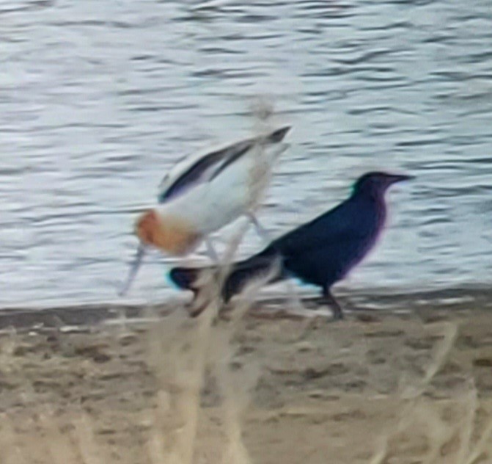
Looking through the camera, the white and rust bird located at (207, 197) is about 7.0 ft away.
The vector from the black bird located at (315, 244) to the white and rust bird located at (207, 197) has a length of 0.6 ft.
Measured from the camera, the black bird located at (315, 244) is 7.0 ft away.
